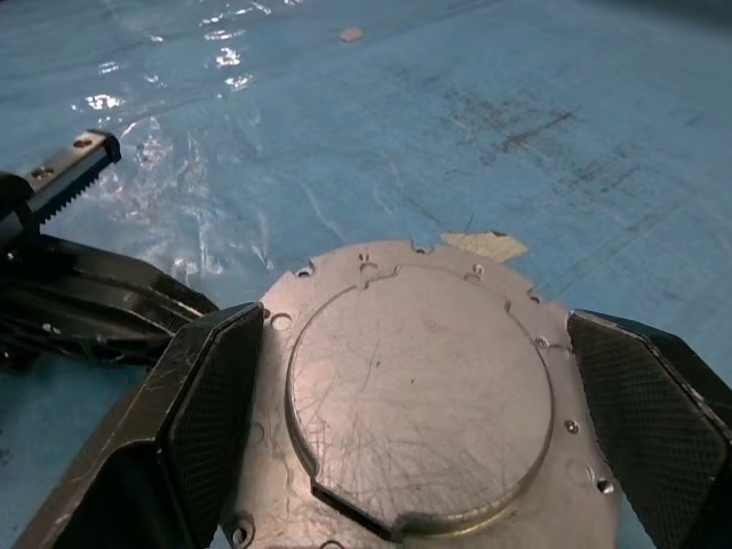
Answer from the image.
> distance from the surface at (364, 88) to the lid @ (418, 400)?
264 millimetres.
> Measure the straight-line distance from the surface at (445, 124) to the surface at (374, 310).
195 millimetres.
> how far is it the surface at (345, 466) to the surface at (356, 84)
284 millimetres.
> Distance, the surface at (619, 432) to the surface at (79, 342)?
133 millimetres.
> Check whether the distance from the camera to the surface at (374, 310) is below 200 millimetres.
Yes.
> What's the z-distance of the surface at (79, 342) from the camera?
125 millimetres.
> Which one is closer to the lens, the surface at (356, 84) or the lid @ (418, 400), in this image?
The lid @ (418, 400).
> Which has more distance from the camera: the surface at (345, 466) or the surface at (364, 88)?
The surface at (364, 88).
